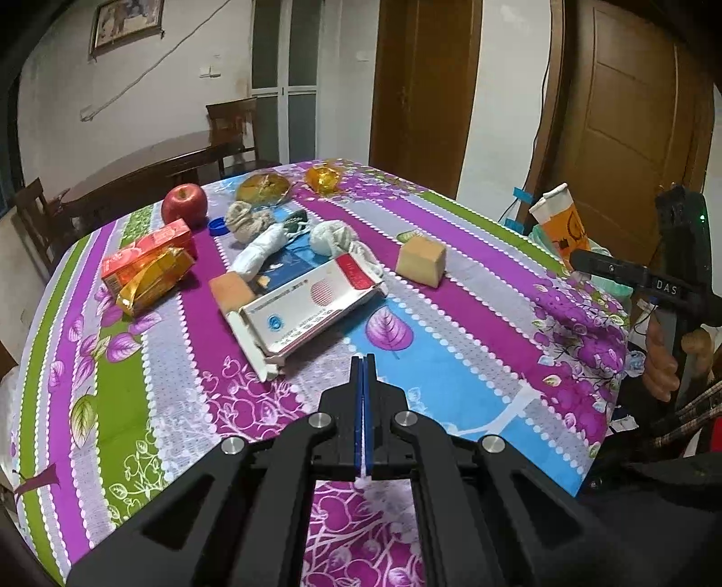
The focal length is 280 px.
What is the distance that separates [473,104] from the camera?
3.950ft

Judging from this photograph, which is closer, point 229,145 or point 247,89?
point 229,145

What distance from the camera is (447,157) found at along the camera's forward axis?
175.3 centimetres

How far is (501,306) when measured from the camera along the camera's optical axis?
0.841ft

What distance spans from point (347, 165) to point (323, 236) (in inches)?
17.31

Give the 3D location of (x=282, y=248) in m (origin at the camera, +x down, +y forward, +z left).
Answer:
(-0.056, 0.295, 0.089)

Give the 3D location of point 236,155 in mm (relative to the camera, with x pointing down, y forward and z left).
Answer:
(-1178, 1881, 1040)

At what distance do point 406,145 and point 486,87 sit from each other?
967 mm

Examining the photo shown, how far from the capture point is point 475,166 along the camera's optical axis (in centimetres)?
140.4

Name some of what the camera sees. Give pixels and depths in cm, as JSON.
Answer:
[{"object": "blue bottle cap", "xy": [218, 225], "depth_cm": 35.9}, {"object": "tan foam block", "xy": [421, 261], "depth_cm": 26.2}, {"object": "cup", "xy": [562, 225], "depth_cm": 17.6}, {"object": "red apple", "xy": [184, 204], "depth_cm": 32.2}, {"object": "crinkled yellow wrapper", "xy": [323, 178], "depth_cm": 44.7}, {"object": "crumpled gold foil wrapper", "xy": [154, 281], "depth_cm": 22.4}]

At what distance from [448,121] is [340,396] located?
2.059 metres

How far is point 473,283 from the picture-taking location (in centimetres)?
28.2

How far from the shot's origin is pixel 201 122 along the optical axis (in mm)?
1543

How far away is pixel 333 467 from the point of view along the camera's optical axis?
0.063 meters

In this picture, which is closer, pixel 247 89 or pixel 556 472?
pixel 556 472

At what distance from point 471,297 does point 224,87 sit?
2.355m

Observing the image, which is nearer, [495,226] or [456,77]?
[495,226]

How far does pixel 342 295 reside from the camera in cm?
24.2
